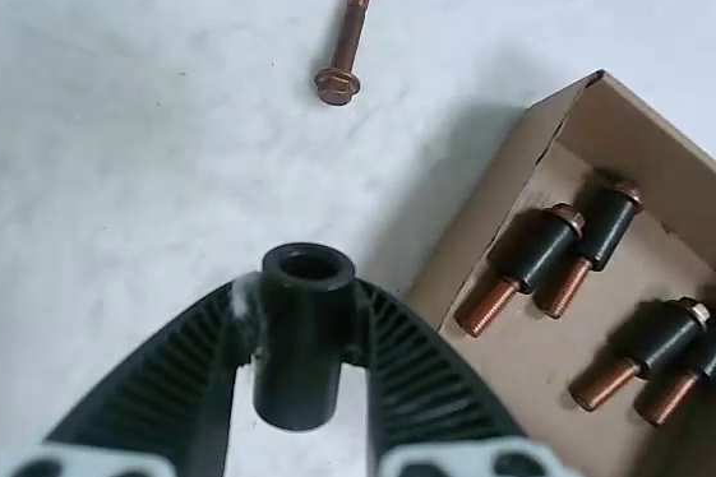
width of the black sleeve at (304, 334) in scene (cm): 2
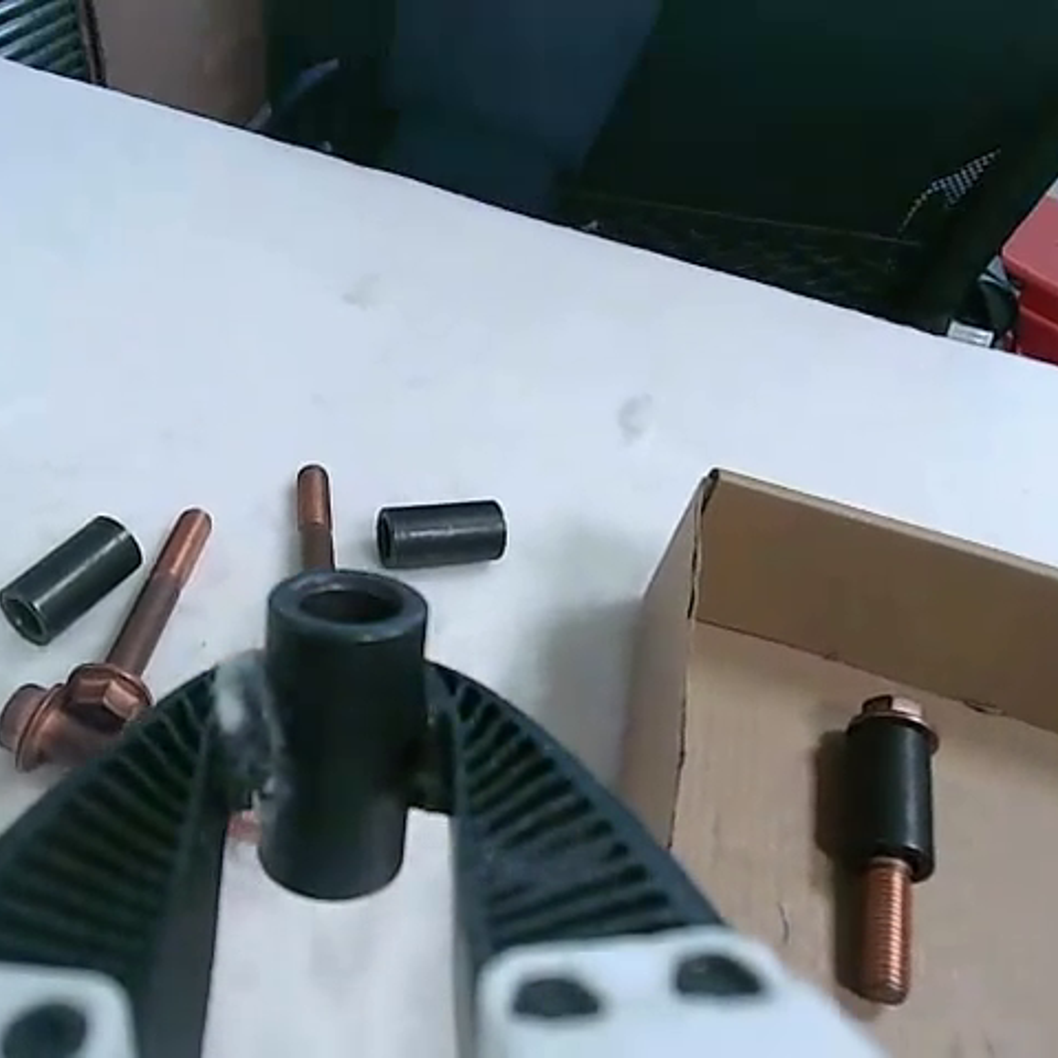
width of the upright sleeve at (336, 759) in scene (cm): 2
